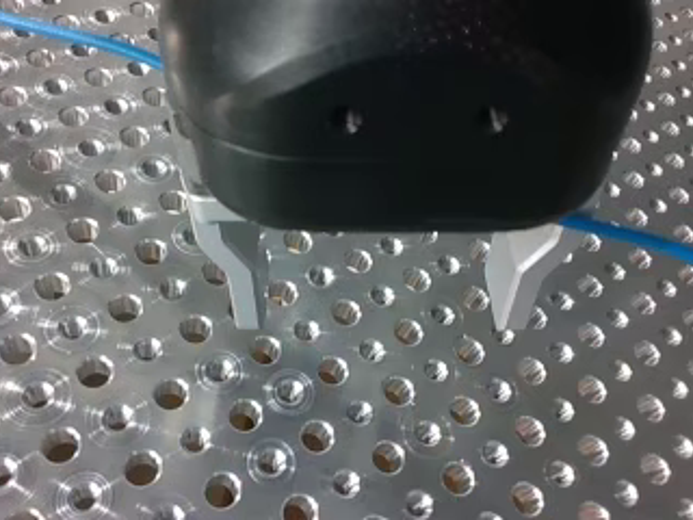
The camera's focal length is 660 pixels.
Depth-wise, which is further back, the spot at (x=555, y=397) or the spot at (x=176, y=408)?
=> The spot at (x=555, y=397).
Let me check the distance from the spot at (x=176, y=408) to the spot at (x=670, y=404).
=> 153 millimetres.
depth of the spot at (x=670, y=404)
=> 211 millimetres.
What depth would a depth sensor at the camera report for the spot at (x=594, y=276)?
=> 232 millimetres.
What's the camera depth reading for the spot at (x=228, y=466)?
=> 165 millimetres.
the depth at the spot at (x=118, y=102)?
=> 222 millimetres.
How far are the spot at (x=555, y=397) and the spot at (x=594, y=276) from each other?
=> 53 millimetres.
